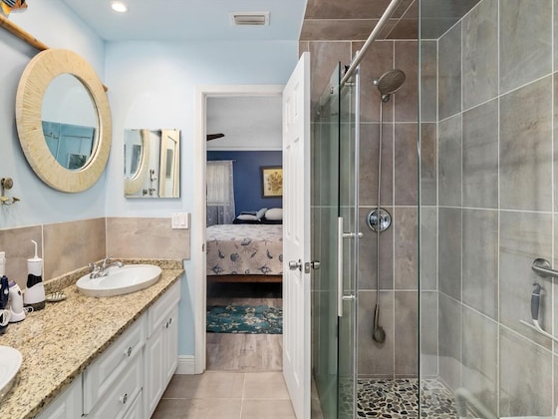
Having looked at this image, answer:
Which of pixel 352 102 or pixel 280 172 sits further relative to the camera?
pixel 280 172

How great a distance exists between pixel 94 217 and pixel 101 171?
1.15 feet

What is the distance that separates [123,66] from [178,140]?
712 millimetres

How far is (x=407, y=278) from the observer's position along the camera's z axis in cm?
200

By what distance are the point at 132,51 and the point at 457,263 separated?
8.63 ft

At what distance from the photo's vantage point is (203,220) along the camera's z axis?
2323 mm

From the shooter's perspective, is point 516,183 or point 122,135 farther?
point 122,135

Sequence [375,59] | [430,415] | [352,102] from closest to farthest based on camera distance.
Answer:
[430,415]
[352,102]
[375,59]

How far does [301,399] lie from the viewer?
5.33 feet

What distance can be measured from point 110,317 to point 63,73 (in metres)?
1.49

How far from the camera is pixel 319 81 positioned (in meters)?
2.01

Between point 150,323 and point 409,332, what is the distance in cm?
170

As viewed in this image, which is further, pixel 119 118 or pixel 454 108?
pixel 119 118

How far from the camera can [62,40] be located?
1.86 metres

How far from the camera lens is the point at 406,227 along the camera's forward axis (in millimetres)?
1990

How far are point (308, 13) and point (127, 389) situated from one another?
229 centimetres

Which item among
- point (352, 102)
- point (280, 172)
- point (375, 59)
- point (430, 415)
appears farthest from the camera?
point (280, 172)

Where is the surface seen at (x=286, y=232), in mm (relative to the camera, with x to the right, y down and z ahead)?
(57, 170, 2094)

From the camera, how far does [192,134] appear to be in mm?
2299

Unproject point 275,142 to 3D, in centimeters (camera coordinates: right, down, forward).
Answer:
(-7, -152, 655)

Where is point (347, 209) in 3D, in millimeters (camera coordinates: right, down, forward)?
(328, -2, 1374)

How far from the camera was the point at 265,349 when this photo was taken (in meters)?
2.59

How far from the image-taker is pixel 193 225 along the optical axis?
2306mm
